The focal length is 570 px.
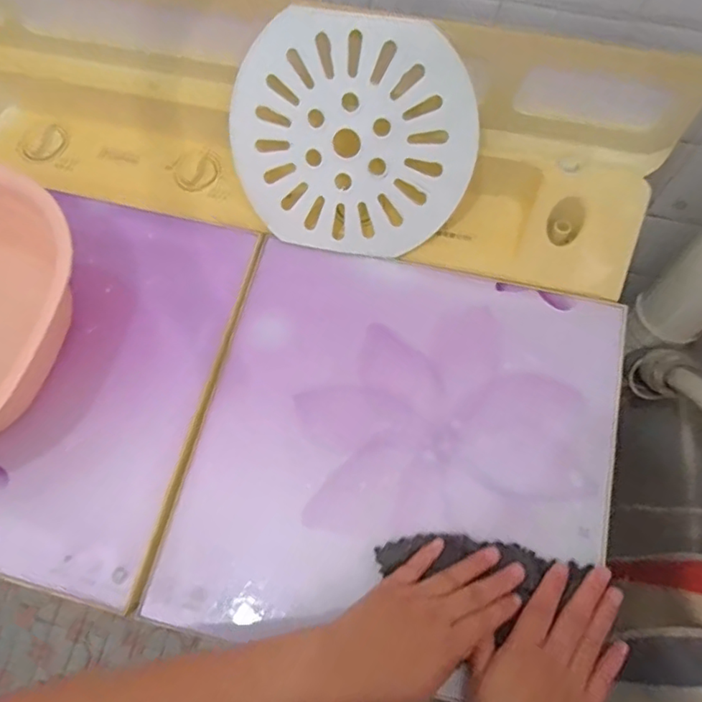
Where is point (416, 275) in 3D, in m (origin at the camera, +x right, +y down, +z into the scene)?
(0.065, -0.075, 0.565)

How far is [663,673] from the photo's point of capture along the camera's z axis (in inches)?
19.94

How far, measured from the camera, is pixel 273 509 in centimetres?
49.9

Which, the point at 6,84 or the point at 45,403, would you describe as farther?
the point at 6,84

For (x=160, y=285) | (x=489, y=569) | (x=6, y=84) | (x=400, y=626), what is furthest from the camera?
(x=6, y=84)

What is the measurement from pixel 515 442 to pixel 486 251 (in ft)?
0.632

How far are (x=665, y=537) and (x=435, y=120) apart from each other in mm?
585

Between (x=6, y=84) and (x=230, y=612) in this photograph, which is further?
(x=6, y=84)

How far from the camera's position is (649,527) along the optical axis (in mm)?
736

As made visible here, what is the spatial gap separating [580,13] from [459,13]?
9.8cm

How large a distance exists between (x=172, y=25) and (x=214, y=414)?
380 millimetres

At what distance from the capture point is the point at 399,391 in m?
0.528

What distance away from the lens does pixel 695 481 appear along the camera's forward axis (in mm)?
732

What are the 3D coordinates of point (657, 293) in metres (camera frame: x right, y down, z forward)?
(0.350, -0.065, 0.649)

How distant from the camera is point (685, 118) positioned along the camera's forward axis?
0.488 meters

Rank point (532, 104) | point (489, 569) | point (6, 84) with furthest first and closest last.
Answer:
point (6, 84) → point (532, 104) → point (489, 569)

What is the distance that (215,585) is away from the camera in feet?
1.569

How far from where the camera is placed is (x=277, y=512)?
497 millimetres

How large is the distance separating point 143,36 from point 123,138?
0.105 metres

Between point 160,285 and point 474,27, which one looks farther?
point 160,285

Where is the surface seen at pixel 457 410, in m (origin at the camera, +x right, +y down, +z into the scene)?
(0.097, 0.054, 0.518)

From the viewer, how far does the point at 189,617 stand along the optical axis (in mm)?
470

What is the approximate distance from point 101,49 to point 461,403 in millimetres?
510
